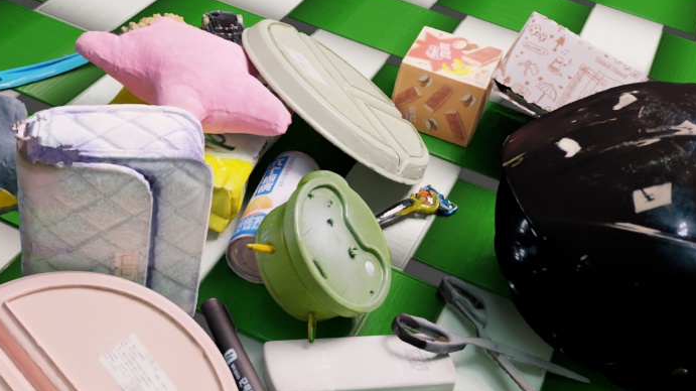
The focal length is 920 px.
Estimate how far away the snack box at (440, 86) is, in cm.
101.3
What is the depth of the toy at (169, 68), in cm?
84.1
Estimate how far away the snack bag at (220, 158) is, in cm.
89.6
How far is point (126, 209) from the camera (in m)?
0.641
